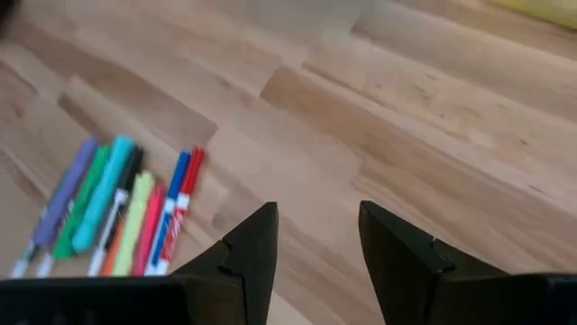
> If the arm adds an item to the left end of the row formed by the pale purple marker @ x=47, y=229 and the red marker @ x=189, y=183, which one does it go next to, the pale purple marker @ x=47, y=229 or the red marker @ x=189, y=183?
The pale purple marker.
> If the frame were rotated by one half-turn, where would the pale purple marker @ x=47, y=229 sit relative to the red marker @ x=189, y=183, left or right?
Right.
